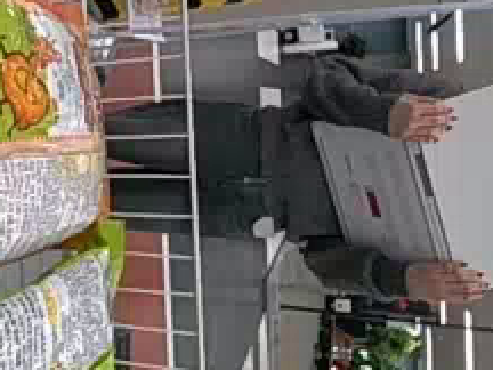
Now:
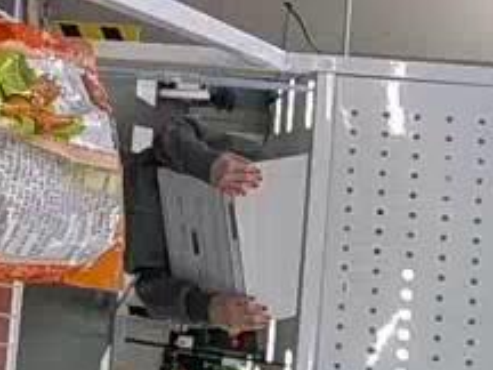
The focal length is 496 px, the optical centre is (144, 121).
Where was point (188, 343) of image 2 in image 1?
[346, 306]
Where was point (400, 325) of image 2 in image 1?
out of view
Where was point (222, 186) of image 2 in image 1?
[407, 135]
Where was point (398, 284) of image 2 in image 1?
out of view
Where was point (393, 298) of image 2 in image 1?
out of view
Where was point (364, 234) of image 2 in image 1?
out of view
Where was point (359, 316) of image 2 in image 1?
out of view
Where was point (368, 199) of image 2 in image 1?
out of view
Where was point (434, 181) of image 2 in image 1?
out of view
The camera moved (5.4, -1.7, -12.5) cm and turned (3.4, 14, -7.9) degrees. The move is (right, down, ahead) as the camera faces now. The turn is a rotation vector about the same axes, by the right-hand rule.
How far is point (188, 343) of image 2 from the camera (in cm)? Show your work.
Same point in image 1: (346, 306)
Lens distortion: small
Without the rotation = (346, 306) rotated by (-3.4, -14, 7.9) degrees = (191, 345)
Shift in x = 191 − 188 = 3 px, too small to triangulate
Depth ≈ 708.8 cm
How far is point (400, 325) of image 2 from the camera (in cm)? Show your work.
Same point in image 1: out of view, so can't triangulate
Depth ≈ 40.2 cm
